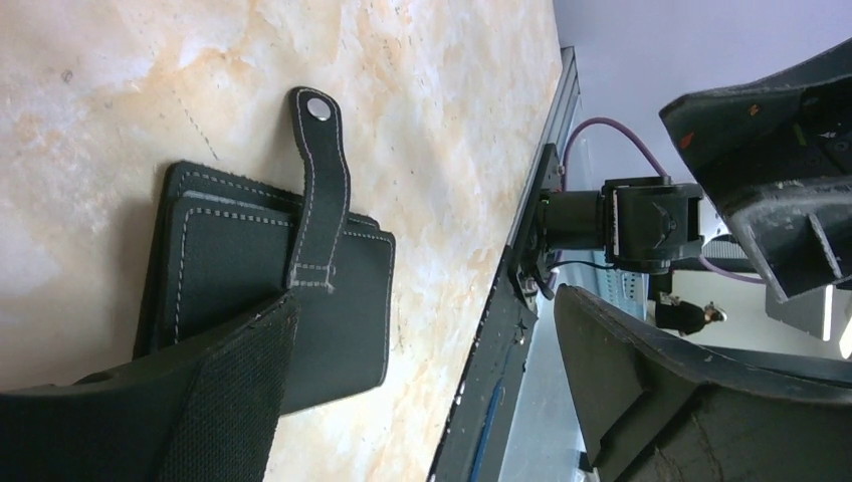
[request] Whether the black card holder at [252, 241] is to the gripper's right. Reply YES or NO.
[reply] NO
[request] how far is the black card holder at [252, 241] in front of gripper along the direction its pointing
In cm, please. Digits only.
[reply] 0.7
